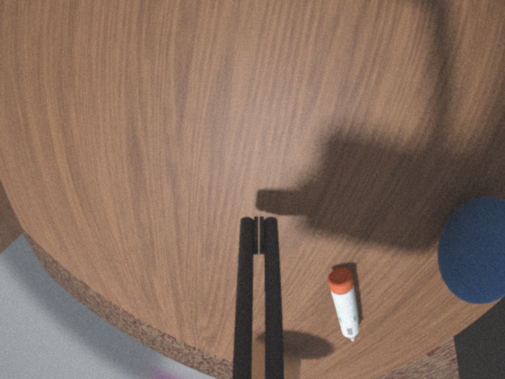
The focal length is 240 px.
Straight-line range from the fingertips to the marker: 0.084 m.
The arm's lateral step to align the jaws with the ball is 0.093 m to the right.
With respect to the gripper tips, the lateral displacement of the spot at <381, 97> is 0.054 m to the right.
